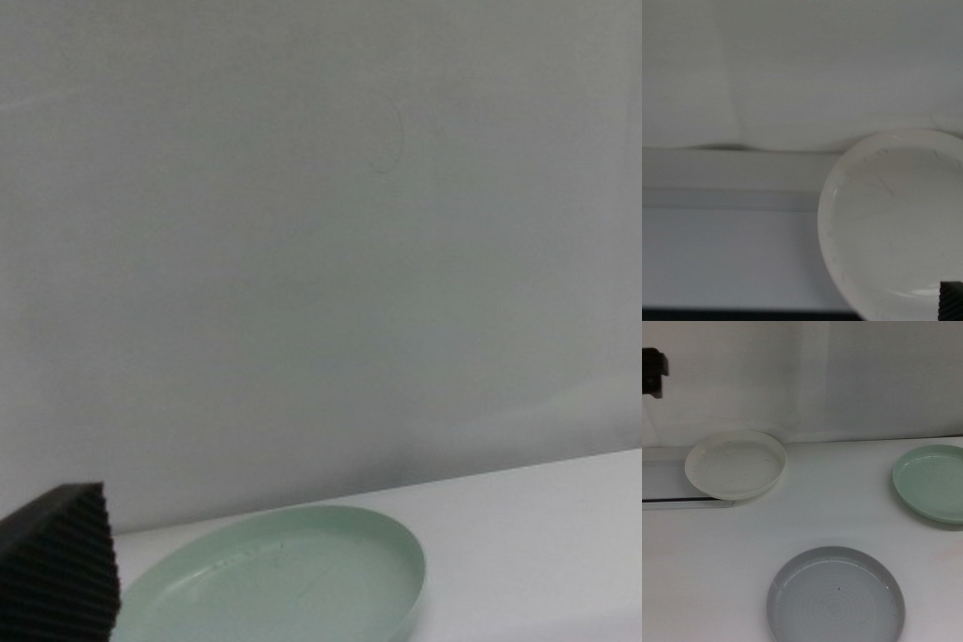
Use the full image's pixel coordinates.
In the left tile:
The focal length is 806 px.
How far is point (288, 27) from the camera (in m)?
0.536
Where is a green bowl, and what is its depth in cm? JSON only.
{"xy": [277, 571], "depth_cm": 51.5}
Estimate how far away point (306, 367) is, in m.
0.603
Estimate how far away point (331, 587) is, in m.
0.489
